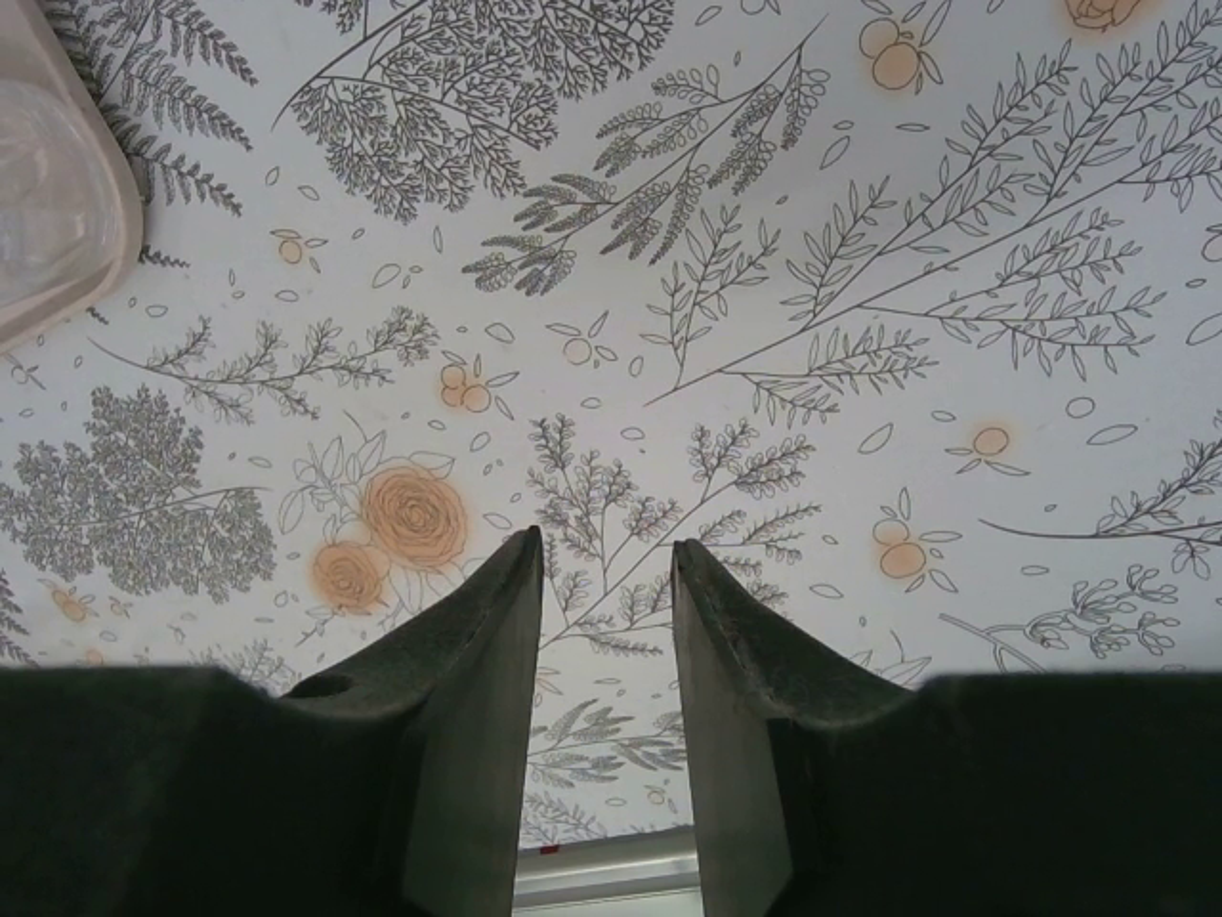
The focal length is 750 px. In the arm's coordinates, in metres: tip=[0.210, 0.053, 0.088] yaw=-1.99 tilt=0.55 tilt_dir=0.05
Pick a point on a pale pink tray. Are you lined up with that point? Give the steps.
Pale pink tray: pixel (31, 56)
Spot straight below the gripper: (681, 422)
Offset right in the image ≈ -0.189 m
Offset up in the image ≈ 0.100 m
Image right, in the arm's axes = (cos(yaw), sin(yaw)) = (cos(-1.99), sin(-1.99)) = (-0.407, -0.913)
Image up, in the arm's axes = (-sin(yaw), cos(yaw)) = (0.913, -0.407)
Move = offset right * image right + offset up * image up = -0.189 * (-0.407, -0.913) + 0.100 * (0.913, -0.407) = (0.168, 0.132) m
Goal = tip + move = (0.210, 0.053) + (0.168, 0.132) = (0.378, 0.185) m
Distance to move = sqrt(0.168^2 + 0.132^2) = 0.214 m
Lined up (within 0.02 m)? 0.214 >= 0.02, so no
